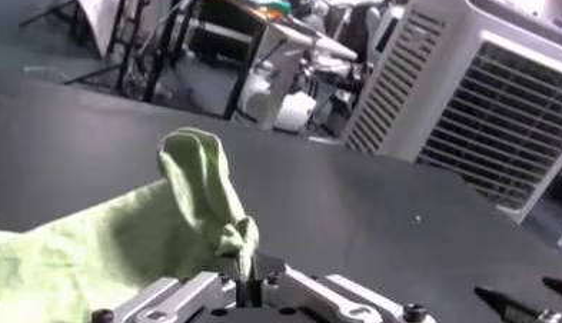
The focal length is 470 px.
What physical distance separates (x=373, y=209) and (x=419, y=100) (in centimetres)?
86.3

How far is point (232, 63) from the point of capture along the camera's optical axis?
4191 mm

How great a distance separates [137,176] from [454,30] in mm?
1152

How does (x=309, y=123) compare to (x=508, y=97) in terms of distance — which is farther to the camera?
(x=309, y=123)

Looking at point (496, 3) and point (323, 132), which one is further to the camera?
point (323, 132)

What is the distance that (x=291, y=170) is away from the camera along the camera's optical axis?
652mm

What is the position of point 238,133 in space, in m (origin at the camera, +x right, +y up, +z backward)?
(-0.064, 0.041, -0.684)

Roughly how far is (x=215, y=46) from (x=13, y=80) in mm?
3718

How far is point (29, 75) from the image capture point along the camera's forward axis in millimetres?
2389

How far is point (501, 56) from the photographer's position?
4.487ft

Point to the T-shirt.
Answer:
[213,197]

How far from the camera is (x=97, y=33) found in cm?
298.6

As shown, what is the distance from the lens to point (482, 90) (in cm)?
140.6

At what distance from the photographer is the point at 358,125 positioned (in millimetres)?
1731

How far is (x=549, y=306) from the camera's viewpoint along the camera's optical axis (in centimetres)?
62.5

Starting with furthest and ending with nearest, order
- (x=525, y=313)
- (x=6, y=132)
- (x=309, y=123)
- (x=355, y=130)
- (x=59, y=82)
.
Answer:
(x=309, y=123)
(x=59, y=82)
(x=355, y=130)
(x=6, y=132)
(x=525, y=313)

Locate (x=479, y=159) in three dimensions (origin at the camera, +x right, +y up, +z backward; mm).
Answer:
(598, 7, -1505)

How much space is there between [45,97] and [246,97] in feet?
8.348
